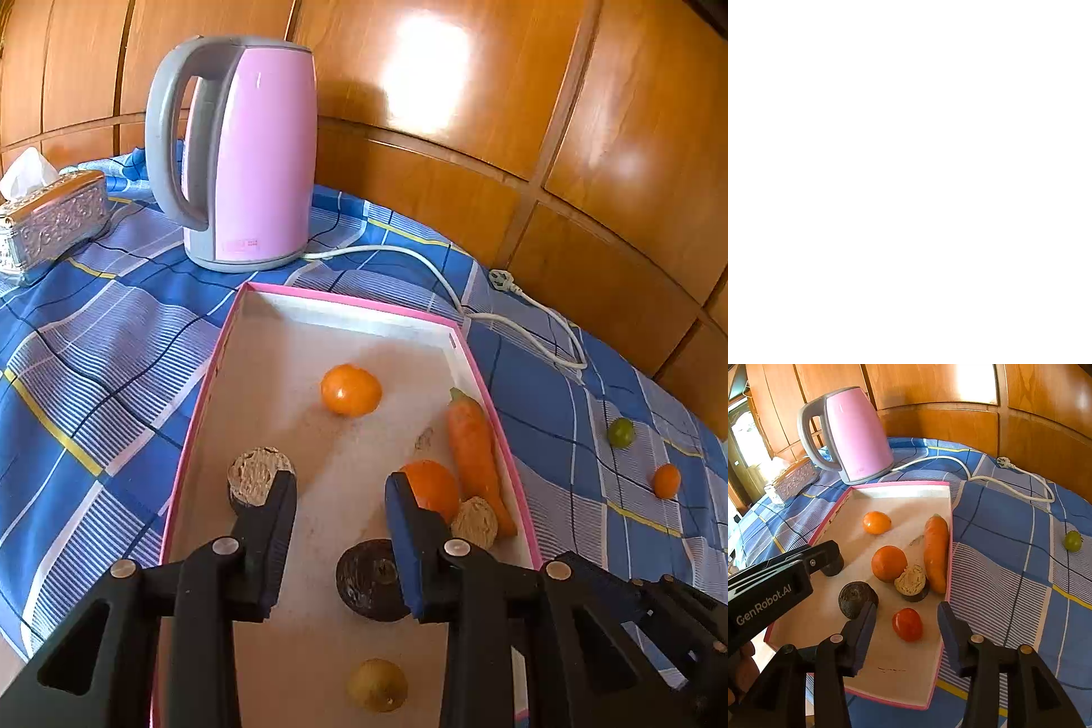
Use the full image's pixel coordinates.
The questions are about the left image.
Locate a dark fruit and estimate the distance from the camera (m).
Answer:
(369,580), 0.131 m

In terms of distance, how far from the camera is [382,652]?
12.2cm

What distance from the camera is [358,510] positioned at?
178 millimetres

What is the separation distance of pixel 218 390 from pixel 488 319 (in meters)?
0.267

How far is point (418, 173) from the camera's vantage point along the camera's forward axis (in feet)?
1.386

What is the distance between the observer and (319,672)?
108mm

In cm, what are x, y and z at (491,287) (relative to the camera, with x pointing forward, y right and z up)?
(46.4, 18.2, 11.2)

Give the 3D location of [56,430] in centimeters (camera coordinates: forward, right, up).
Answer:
(15.1, -19.5, -3.8)

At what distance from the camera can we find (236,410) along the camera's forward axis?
0.200 meters

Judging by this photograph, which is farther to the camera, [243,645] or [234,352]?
[234,352]

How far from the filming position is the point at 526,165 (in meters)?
0.374

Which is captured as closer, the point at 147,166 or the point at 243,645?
the point at 243,645

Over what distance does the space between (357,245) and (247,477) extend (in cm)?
35.0

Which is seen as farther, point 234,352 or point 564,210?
point 564,210

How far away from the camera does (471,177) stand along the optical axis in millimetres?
408

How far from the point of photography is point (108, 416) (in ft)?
0.557

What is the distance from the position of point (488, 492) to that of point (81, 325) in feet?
1.128

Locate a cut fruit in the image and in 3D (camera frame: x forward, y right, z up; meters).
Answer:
(261, 477), at (0.149, -0.047, -0.052)

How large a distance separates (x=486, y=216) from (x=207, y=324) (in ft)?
1.282
